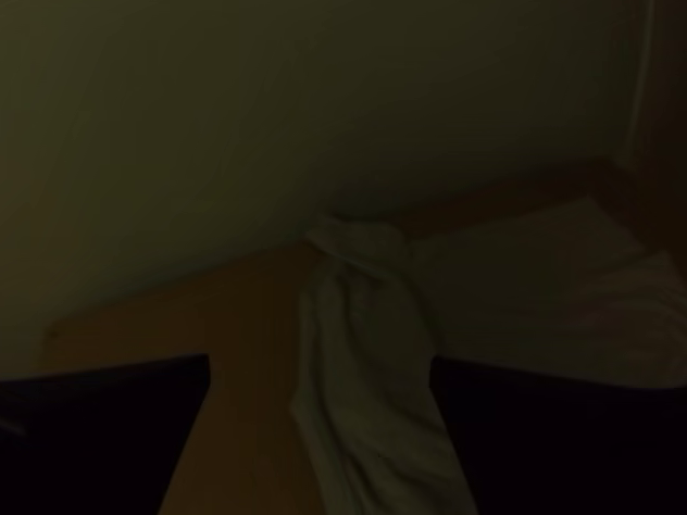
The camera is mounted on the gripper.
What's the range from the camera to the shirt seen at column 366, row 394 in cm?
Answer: 35.3 centimetres.
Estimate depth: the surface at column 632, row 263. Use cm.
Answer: 48.4 centimetres.
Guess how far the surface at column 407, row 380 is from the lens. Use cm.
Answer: 36.5 centimetres.
